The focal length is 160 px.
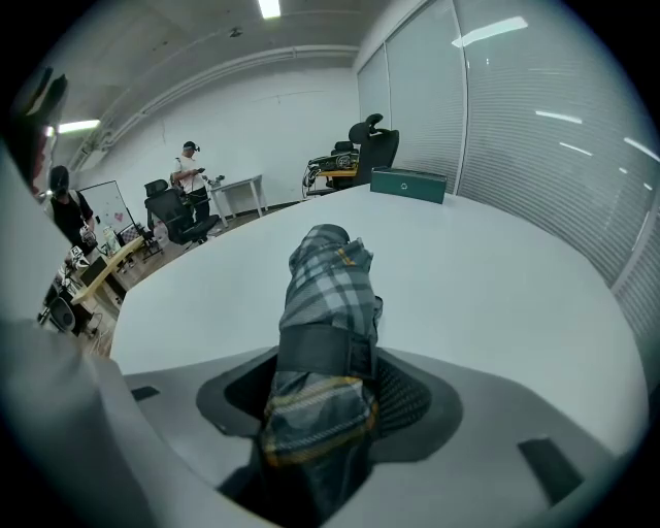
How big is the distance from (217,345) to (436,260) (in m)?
0.268

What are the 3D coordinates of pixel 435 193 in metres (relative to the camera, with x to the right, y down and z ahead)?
(0.296, -0.208, 0.369)

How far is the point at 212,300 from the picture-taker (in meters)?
0.160

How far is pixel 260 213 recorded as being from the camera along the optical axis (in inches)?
97.02

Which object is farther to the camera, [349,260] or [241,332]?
[241,332]

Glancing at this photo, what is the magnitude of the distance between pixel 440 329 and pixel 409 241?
14.9 cm

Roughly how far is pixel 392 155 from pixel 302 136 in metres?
2.388

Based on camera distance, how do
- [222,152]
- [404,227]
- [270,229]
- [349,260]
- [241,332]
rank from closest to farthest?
1. [349,260]
2. [241,332]
3. [404,227]
4. [270,229]
5. [222,152]

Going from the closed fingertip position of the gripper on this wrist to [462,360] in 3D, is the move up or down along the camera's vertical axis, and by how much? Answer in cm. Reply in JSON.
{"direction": "down", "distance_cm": 1.9}

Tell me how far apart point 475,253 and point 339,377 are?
0.266 m

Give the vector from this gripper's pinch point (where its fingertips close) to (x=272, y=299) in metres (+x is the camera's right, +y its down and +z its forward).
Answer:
(-0.054, -0.019, 0.051)

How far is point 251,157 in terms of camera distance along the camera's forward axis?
221.2cm

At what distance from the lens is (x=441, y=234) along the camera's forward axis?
0.240 meters

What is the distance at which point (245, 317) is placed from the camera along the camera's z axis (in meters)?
0.141

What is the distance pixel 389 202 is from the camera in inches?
15.27

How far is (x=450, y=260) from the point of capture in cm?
18.3

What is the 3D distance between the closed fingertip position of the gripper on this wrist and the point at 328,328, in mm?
42

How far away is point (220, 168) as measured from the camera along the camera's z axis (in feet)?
7.182

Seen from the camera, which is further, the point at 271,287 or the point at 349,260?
the point at 271,287

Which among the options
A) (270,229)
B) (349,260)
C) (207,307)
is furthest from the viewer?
(270,229)

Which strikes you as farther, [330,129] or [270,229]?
[330,129]

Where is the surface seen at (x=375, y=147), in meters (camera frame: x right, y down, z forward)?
(0.255, -0.672, 0.740)

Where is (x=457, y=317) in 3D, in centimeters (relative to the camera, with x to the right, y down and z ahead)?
(11.8, 4.7, 11.9)

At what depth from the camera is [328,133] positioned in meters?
2.180

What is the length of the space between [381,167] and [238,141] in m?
2.910

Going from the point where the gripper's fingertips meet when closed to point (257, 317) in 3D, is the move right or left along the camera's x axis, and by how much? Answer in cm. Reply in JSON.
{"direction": "left", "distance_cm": 6.5}

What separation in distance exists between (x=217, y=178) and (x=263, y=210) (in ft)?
3.359
